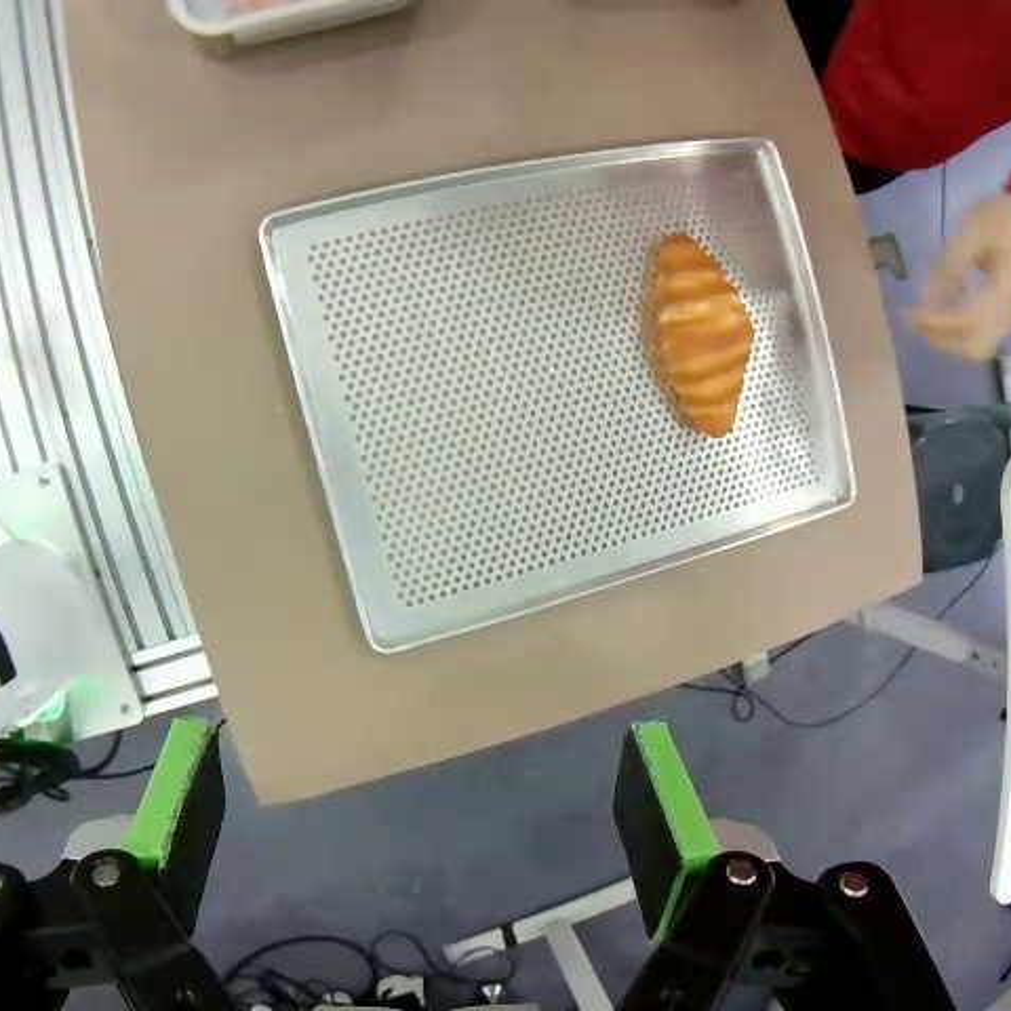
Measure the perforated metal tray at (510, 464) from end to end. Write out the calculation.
Actual size: about 31.0 cm
Endpoints: (512, 165), (617, 582)
Apparent size = sqrt((617 - 512)^2 + (582 - 165)^2) = 430 px
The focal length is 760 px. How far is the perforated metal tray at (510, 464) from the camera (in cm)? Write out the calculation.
Distance from the camera = focal length * actual size / apparent size = 760 * 31.0 / 430 = 54.8 cm
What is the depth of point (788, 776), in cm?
161.5
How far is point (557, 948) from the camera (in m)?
1.422
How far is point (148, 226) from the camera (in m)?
0.471
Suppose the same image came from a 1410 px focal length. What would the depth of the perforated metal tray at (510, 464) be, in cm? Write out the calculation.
Distance from the camera = focal length * actual size / apparent size = 1410 * 31.0 / 430 = 101.7 cm
